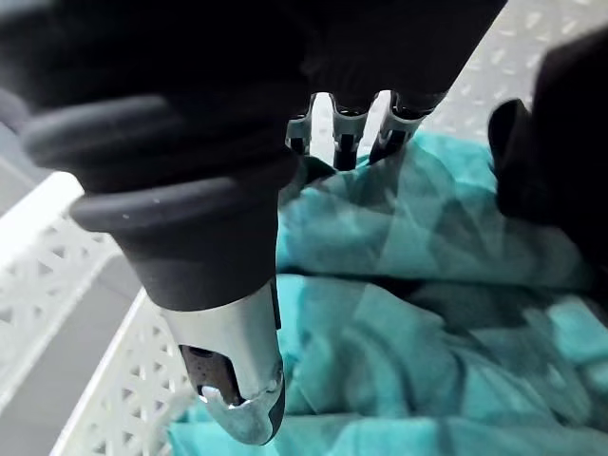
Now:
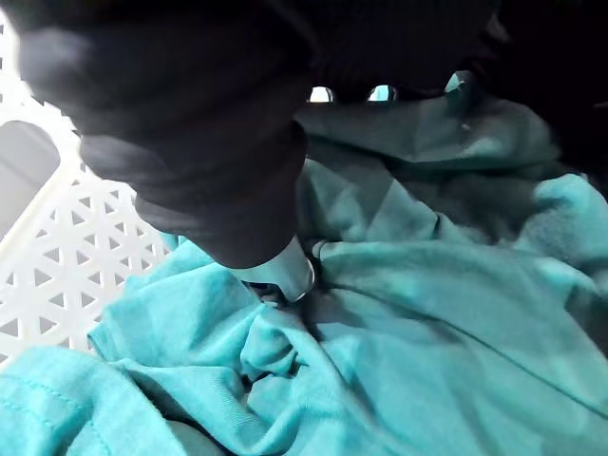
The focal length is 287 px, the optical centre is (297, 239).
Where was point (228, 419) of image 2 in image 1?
out of view
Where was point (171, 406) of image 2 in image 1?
out of view
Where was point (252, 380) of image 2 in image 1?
out of view
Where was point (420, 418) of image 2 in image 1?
out of view
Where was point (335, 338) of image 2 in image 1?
out of view
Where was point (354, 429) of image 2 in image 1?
out of view
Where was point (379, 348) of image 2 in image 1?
out of view
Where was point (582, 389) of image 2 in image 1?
out of view
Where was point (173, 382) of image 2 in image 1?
out of view
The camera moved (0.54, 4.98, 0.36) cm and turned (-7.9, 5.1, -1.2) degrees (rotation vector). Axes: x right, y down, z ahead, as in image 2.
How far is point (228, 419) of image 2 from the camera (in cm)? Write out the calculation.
In image 1: out of view, so can't triangulate
Estimated depth ~ 9.0 cm
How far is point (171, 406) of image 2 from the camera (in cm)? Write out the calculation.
In image 1: out of view, so can't triangulate
Estimated depth ~ 9.6 cm
